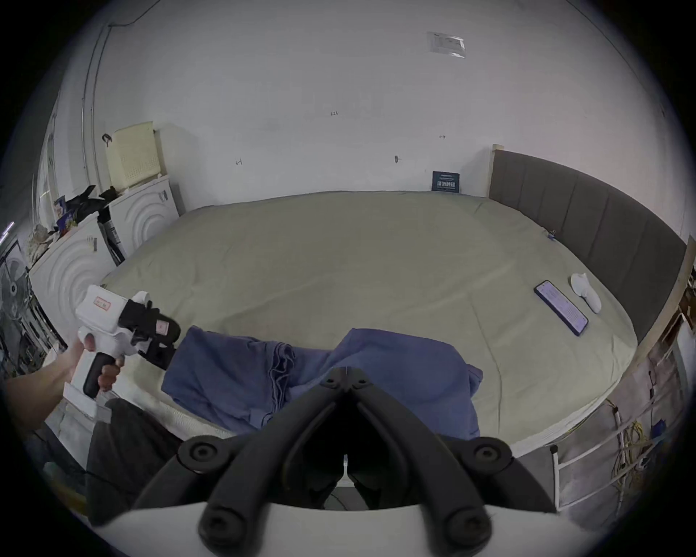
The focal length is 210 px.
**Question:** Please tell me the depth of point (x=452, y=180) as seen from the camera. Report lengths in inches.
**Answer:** 41.2 inches

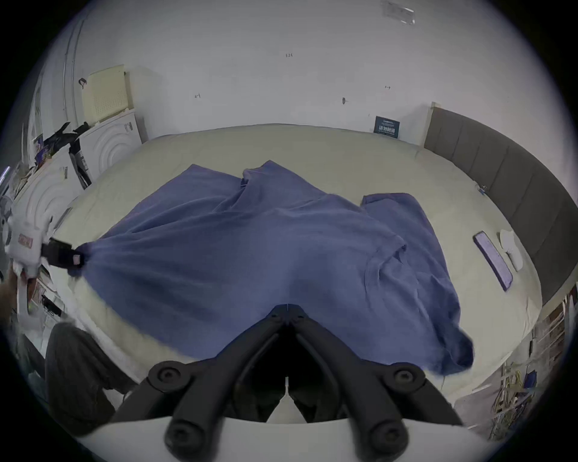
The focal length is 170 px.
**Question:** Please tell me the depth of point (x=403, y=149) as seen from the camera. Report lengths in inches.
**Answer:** 25.2 inches

